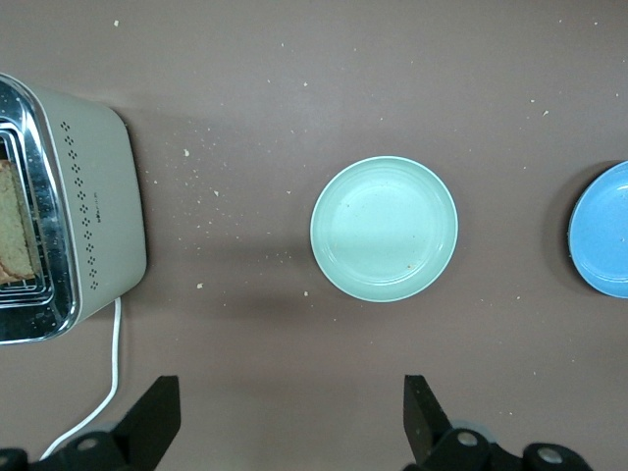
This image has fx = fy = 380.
in-plane offset from the tool axis to the plate at pixel (x=385, y=218) (cm) ... 10 to the right, 6 up
in-plane offset from the tool axis to the toaster at pixel (x=64, y=142) (cm) ... 23 to the left, 14 up
in-plane offset from the tool axis to the slice at pixel (x=16, y=267) (cm) ... 25 to the left, 2 up
fingertip plane to the slice at pixel (x=16, y=267) (cm) ... 16
lens-to-toaster at pixel (x=64, y=142) distance (cm) ... 35
